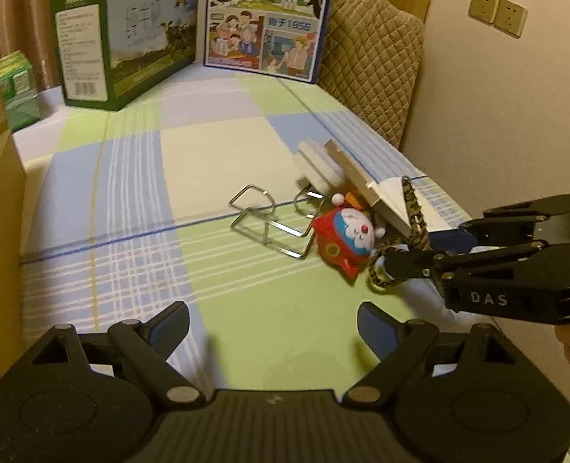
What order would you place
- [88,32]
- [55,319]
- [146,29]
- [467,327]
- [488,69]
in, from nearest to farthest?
[55,319] < [467,327] < [88,32] < [146,29] < [488,69]

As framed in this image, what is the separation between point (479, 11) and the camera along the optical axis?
53.8 centimetres

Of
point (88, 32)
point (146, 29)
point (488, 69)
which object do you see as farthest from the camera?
point (488, 69)

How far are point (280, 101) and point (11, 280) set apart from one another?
0.430m

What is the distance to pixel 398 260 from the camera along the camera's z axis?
0.655ft

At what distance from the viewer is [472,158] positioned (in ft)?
2.413

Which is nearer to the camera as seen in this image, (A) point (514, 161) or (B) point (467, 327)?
(B) point (467, 327)

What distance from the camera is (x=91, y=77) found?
1.129ft

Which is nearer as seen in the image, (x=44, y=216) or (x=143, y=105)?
(x=44, y=216)

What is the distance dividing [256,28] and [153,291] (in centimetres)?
49.1

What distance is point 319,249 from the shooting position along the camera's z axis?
241 mm

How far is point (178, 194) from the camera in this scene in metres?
0.281

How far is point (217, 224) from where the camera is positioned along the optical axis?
263 mm

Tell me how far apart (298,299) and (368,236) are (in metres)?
0.069

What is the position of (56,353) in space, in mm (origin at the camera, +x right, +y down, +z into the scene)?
(-68, 37, 69)

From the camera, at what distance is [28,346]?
151 mm

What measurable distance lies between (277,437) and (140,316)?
0.575 feet

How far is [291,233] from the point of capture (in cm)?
26.7

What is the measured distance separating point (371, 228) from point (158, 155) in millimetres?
241

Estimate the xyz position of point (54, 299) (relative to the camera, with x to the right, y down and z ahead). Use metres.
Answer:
(-0.174, 0.052, 0.183)

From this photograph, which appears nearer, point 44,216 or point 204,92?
point 44,216

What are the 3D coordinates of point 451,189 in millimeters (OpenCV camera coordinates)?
(500, -123, 827)

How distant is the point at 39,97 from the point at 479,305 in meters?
0.691
